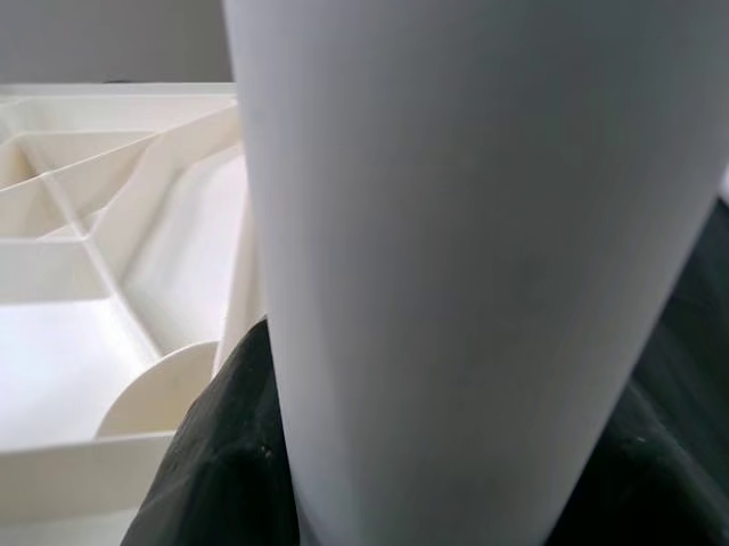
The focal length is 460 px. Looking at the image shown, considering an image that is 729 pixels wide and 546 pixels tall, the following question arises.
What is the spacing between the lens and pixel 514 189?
0.047 metres

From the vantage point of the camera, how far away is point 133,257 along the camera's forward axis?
0.273 meters

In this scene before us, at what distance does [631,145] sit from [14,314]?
0.857 ft

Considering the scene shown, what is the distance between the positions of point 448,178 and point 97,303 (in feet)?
0.778

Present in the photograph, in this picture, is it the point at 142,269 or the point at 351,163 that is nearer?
the point at 351,163

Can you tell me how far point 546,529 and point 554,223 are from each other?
4.1cm

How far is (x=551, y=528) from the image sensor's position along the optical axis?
0.198 ft

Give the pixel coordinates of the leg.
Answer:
(478, 250)

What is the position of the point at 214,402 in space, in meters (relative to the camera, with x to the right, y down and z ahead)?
(-0.020, 0.018, 0.061)

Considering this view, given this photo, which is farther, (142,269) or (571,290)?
(142,269)

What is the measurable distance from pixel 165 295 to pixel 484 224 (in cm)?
23.1

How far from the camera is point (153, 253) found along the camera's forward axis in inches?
11.05

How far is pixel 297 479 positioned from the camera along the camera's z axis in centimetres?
6.1

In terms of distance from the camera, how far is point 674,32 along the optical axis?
0.137ft

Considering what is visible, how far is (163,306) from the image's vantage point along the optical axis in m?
0.237

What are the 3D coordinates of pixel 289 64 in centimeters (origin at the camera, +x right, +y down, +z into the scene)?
(-0.8, -2.1, 4.7)

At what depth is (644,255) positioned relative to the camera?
5.4cm
